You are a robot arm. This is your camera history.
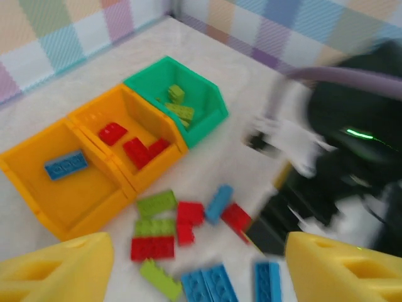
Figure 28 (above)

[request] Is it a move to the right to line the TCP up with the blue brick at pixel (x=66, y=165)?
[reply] No.
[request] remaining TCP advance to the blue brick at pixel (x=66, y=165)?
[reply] 30.5cm.
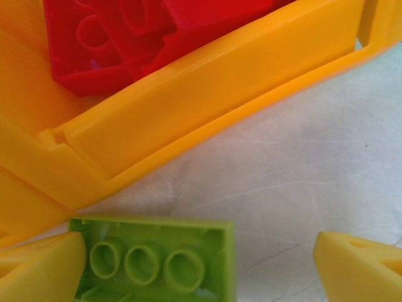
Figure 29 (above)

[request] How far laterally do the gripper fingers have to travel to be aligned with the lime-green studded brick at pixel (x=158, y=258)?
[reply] 1.4cm to the left.
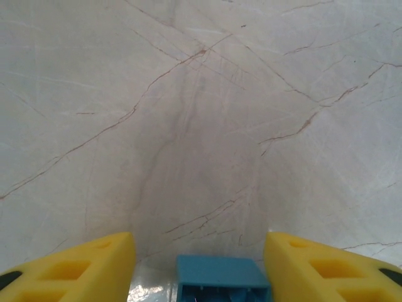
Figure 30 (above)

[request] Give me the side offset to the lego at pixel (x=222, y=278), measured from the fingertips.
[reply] 0.8cm to the right.
